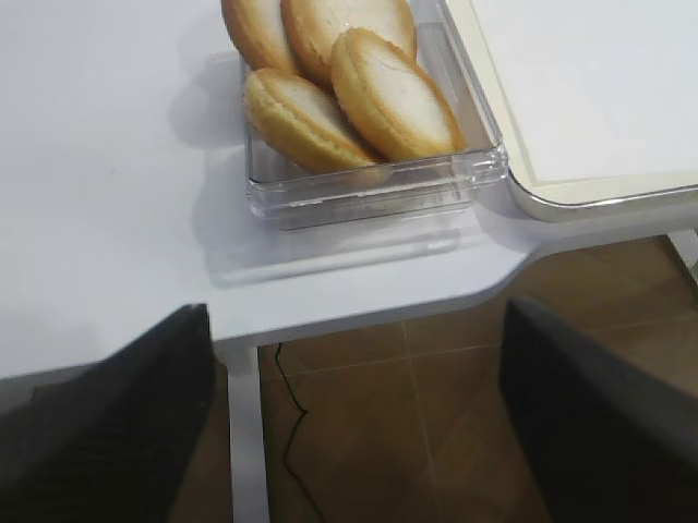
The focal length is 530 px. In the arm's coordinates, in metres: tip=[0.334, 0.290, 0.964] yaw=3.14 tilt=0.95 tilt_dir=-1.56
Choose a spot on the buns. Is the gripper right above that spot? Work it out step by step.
Buns: at (354, 93)
Where the gripper would land: (356, 471)
Offset right in the image ≈ 0.003 m
Offset up in the image ≈ 0.172 m
Image right, in the arm's axes = (cos(yaw), sin(yaw)) = (cos(3.14), sin(3.14)) = (-1.000, 0.002)
Image up, in the arm's axes = (-sin(yaw), cos(yaw)) = (-0.002, -1.000)
Move = offset right * image right + offset up * image up = 0.003 * (-1.000, 0.002) + 0.172 * (-0.002, -1.000) = (-0.003, -0.172) m
Goal = tip + move = (0.334, 0.290) + (-0.003, -0.172) = (0.331, 0.118) m
Distance to move = sqrt((-0.003)^2 + (-0.172)^2) = 0.172 m
Lined up (within 0.02 m)? 0.172 >= 0.02, so no
